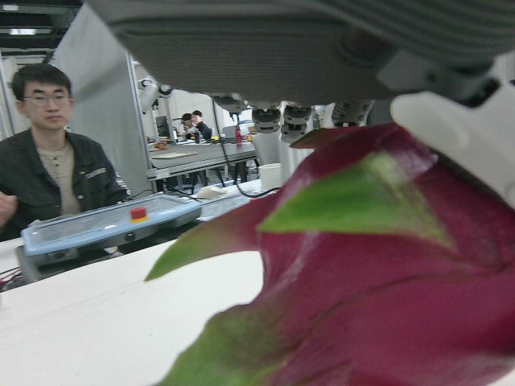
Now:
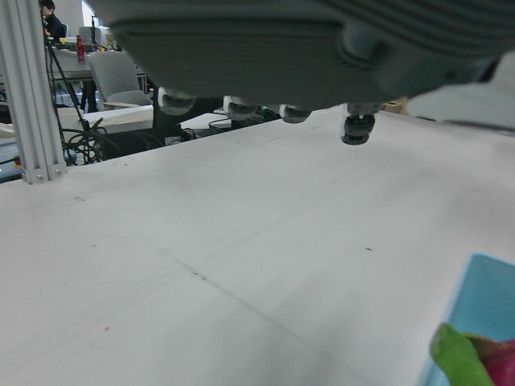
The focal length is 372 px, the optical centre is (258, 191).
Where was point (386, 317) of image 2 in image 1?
out of view
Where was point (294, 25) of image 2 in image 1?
moved
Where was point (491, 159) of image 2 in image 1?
out of view
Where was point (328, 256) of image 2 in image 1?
out of view
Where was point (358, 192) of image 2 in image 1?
out of view
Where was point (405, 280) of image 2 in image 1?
out of view
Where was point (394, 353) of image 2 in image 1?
out of view
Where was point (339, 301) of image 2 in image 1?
out of view
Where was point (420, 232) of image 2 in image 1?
out of view
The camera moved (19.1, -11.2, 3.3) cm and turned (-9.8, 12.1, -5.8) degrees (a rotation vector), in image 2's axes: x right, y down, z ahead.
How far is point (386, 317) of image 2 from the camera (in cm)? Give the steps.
In image 1: out of view, so can't triangulate
Depth: about 41.5 cm
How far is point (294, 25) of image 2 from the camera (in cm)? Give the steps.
In image 1: it moved, so can't triangulate
Depth: about 8.7 cm
